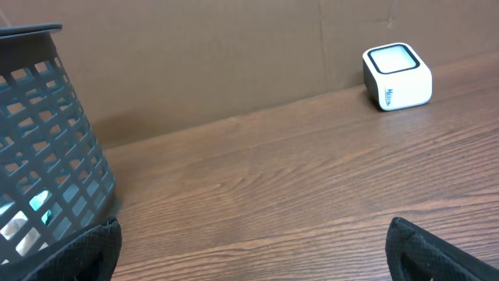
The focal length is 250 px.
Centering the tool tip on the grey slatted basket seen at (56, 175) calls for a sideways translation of 22.4 cm left.
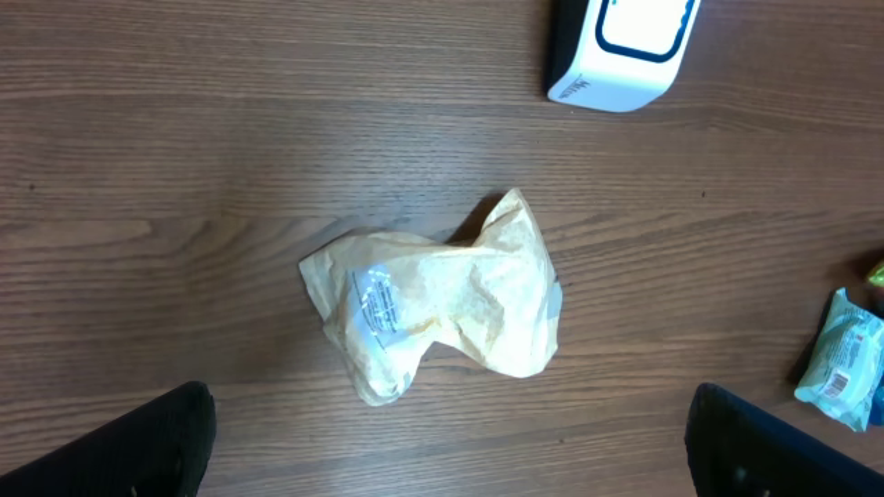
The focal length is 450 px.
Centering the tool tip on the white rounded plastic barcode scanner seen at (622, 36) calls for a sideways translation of 13.0 cm right.
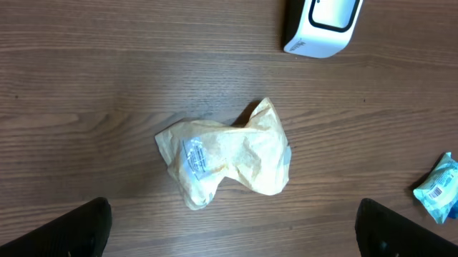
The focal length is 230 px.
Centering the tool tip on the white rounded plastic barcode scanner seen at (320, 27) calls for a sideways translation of 12.8 cm right.
